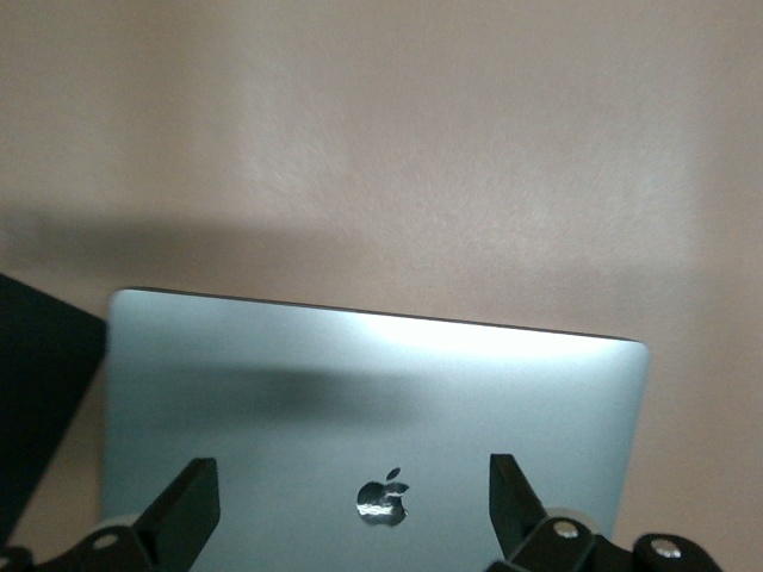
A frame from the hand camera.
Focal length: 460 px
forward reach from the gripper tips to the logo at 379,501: 4 inches
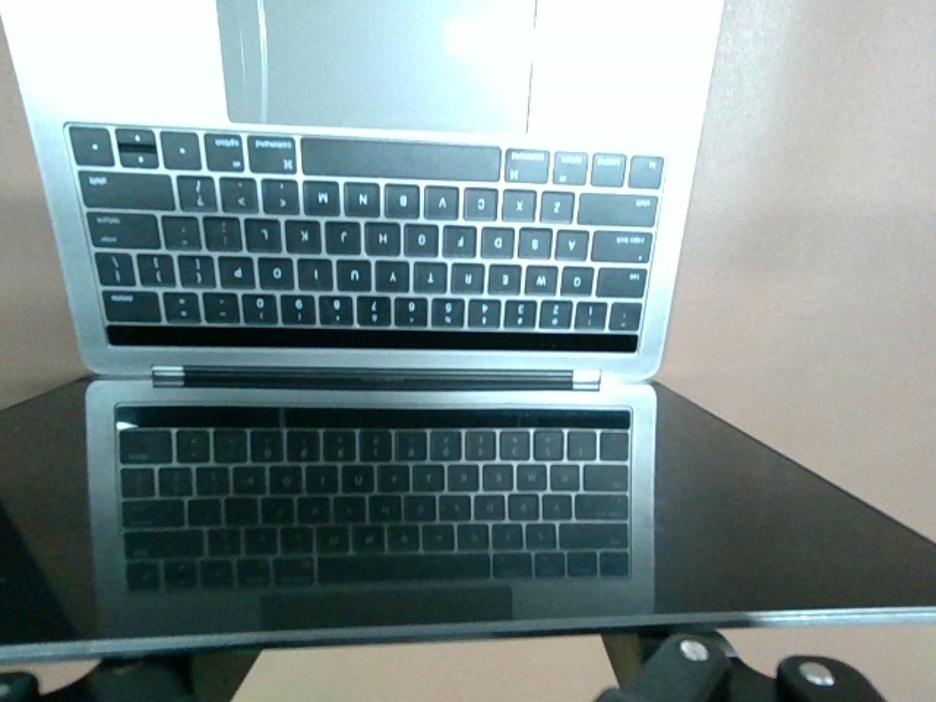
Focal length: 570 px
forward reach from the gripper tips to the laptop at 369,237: 5 inches
